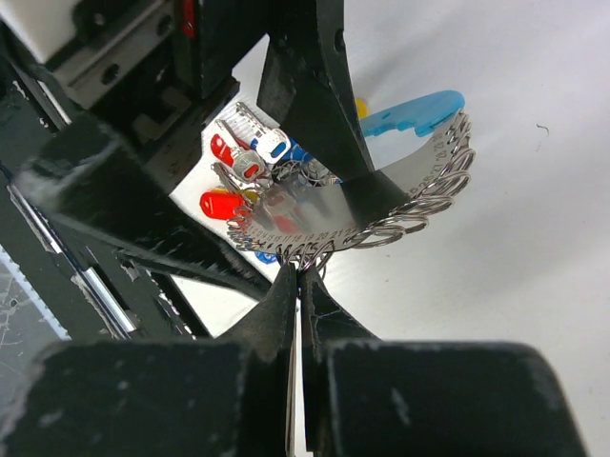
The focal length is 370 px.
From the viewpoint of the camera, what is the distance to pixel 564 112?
24.4cm

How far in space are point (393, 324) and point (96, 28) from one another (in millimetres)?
275

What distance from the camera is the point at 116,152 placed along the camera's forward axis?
3.13 inches

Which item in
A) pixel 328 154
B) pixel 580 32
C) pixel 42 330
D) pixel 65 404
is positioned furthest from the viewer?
pixel 42 330

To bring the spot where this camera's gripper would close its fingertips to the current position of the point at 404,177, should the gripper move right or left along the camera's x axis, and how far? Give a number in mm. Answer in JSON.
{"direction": "right", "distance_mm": 41}

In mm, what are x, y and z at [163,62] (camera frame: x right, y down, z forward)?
(-46, -55, 121)

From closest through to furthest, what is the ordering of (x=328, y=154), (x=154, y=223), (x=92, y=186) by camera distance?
(x=92, y=186) < (x=154, y=223) < (x=328, y=154)

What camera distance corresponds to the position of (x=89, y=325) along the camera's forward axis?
34.6cm

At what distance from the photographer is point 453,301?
0.29 metres

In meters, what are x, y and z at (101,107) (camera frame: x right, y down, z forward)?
(-0.062, -0.037, 0.112)

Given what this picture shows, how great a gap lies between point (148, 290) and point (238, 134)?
162 millimetres

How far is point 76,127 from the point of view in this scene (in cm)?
7.8

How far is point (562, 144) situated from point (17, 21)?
0.29 metres

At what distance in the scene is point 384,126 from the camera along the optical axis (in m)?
0.22

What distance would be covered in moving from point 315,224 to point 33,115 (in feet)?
0.95

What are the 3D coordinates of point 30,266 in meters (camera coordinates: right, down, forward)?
(-0.254, 0.034, 0.341)

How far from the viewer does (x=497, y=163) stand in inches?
10.17

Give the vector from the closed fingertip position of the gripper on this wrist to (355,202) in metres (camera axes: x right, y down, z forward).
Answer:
(0.023, -0.028, 0.004)

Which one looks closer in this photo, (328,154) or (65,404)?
(65,404)

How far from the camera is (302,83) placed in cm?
15.4

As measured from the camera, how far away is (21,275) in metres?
0.35

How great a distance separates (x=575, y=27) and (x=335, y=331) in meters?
0.27

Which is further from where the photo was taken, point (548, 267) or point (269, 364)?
point (548, 267)

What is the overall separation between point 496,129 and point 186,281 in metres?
0.27

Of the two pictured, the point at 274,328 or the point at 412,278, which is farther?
the point at 412,278

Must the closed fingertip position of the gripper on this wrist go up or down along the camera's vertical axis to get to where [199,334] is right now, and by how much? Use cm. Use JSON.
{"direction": "down", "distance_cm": 7.8}

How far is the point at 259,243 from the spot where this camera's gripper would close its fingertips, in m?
0.03
